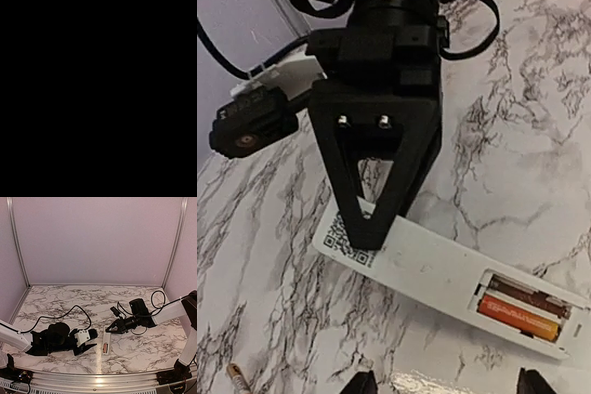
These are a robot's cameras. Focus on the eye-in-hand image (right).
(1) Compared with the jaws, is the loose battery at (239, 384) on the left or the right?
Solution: left
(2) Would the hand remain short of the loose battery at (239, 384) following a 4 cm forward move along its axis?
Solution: yes
